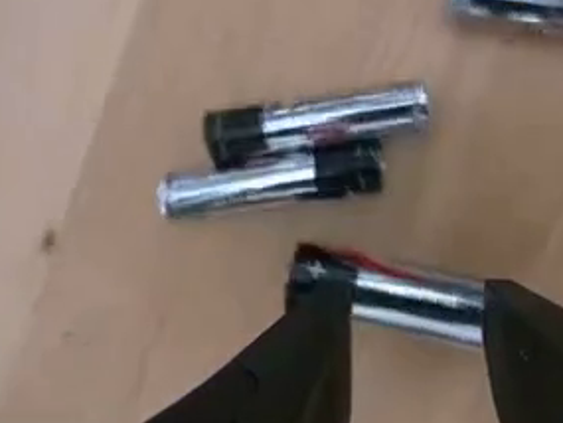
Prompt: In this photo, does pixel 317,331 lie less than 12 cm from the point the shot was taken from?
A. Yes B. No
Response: A.

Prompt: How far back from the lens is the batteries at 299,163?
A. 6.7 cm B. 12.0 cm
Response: B.

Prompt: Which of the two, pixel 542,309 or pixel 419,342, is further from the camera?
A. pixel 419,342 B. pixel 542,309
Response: A.

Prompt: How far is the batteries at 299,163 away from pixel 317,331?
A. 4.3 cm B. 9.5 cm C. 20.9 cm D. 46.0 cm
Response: A.

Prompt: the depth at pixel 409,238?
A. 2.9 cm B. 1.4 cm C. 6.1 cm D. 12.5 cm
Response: D.

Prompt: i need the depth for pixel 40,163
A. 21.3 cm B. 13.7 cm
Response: B.

